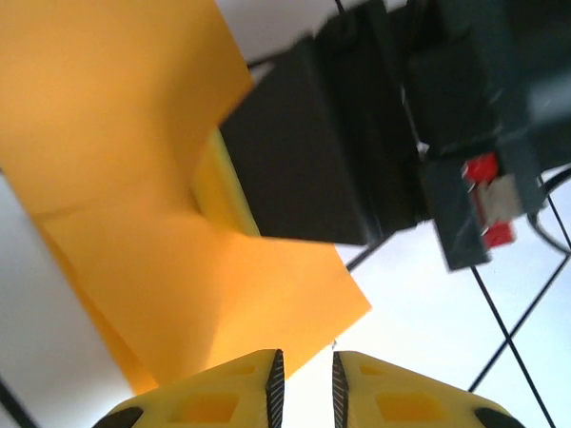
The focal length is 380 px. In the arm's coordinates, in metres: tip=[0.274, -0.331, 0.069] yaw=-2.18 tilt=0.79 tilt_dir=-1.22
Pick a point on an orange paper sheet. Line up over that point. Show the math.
Orange paper sheet: at (117, 87)
Going straight down, the gripper lands at: (228, 340)
Gap right in the image ≈ -0.046 m
Gap up in the image ≈ 0.092 m
Image right, in the arm's axes = (cos(yaw), sin(yaw)) = (cos(-2.18), sin(-2.18)) = (-0.572, -0.820)
Image up, in the arm's axes = (-sin(yaw), cos(yaw)) = (0.820, -0.572)
Move = gap right × image right + gap up × image up = -0.046 × (-0.572, -0.820) + 0.092 × (0.820, -0.572) = (0.102, -0.015) m
Goal = tip + move = (0.274, -0.331) + (0.102, -0.015) = (0.376, -0.346) m
Length of the move = √(0.102² + (-0.015)²) = 0.103 m
Already lined up (within 0.02 m)? 0.103 ≥ 0.02, so no
